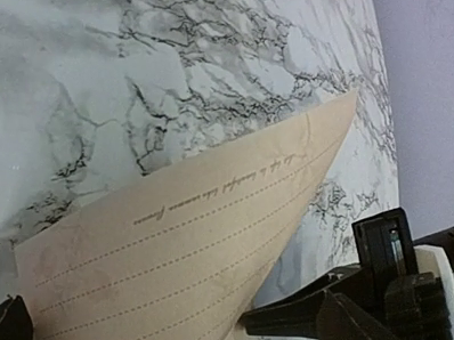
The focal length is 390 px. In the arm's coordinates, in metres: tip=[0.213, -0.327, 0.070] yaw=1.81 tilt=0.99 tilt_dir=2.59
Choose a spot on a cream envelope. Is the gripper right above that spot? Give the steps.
Cream envelope: at (137, 285)
Where the gripper would land: (90, 297)
Offset right in the image ≈ 0.014 m
Offset up in the image ≈ 0.003 m
Image right, in the arm's axes = (cos(yaw), sin(yaw)) = (cos(1.81), sin(1.81)) = (-0.237, 0.972)
Image up, in the arm's axes = (-sin(yaw), cos(yaw)) = (-0.972, -0.237)
Move = offset right × image right + offset up × image up = 0.014 × (-0.237, 0.972) + 0.003 × (-0.972, -0.237) = (-0.006, 0.013) m
Goal = tip + move = (0.213, -0.327) + (-0.006, 0.013) = (0.207, -0.314) m
Length of the move = √((-0.006)² + 0.013²) = 0.014 m
Lined up (within 0.02 m)? 0.014 < 0.02, so yes
